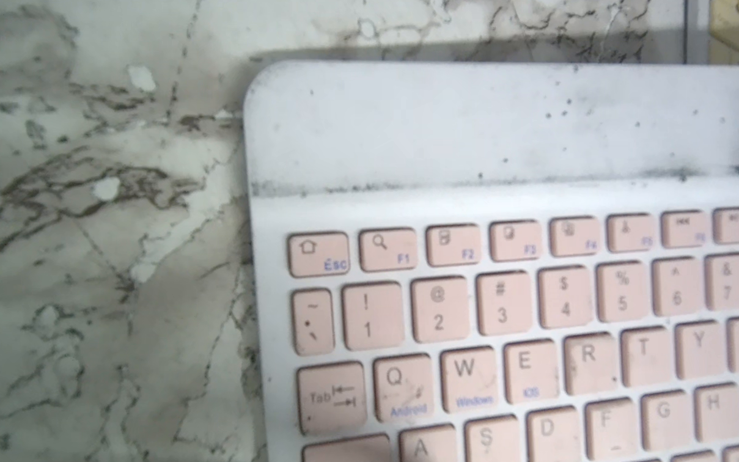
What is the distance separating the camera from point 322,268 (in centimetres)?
9.2

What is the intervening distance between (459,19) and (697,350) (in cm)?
10.6

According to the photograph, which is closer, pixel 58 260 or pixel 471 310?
pixel 58 260

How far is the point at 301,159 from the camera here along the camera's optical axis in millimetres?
93

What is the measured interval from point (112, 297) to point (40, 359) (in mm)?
16

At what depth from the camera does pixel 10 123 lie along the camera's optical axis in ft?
0.237

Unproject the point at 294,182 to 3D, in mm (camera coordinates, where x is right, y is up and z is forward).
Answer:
(-17, 10, 92)

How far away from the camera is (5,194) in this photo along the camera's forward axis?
71 millimetres

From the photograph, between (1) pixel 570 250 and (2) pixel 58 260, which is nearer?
(2) pixel 58 260

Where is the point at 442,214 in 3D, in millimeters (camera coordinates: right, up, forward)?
(17, 3, 102)

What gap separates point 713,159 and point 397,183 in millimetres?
92

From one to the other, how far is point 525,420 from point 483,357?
0.019 meters

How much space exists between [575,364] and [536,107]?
0.063 meters

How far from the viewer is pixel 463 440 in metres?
0.096

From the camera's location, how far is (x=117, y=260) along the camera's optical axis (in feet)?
0.255

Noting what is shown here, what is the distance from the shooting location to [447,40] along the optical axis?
0.117 metres

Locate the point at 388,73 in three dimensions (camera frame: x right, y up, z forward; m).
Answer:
(0.004, 0.034, 0.103)

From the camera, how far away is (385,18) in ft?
0.358

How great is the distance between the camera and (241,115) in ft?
0.299

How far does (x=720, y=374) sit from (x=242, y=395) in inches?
5.01

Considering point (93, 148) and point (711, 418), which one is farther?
point (711, 418)
